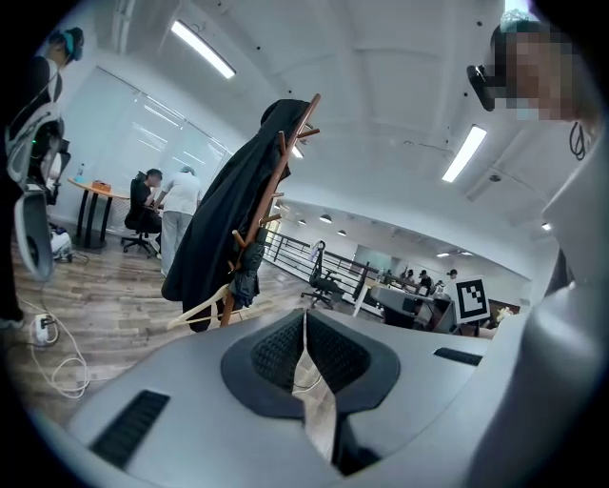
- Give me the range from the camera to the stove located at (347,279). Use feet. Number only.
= Stove not found.
- What's nearer the camera in this picture, the spot at pixel (282,337) or the spot at pixel (385,143)?
= spot at pixel (282,337)
- How long would a straight line from the black coat located at (224,214) to the spot at pixel (324,124) be, in feet? Number only.
= 12.0
